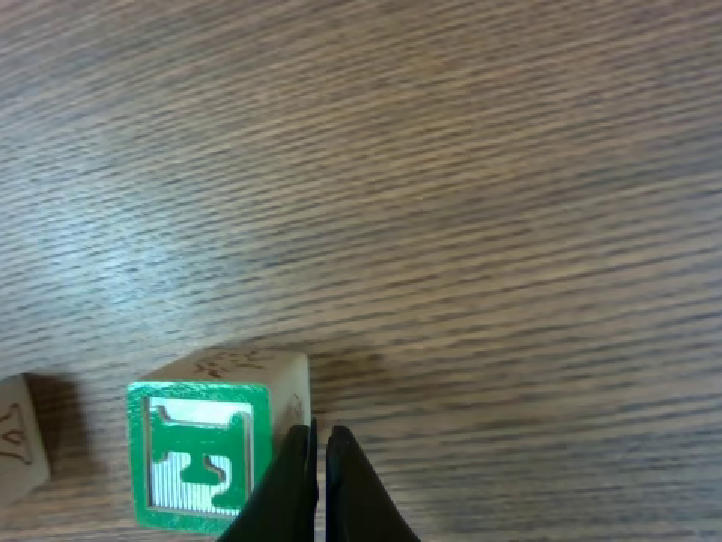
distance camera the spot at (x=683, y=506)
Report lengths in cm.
about 10.8 cm
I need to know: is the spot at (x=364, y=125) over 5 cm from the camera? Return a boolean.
true
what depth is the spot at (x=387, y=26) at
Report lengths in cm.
about 11.1 cm
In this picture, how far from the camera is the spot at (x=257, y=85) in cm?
about 11.5 cm
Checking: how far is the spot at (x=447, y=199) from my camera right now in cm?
about 11.1 cm
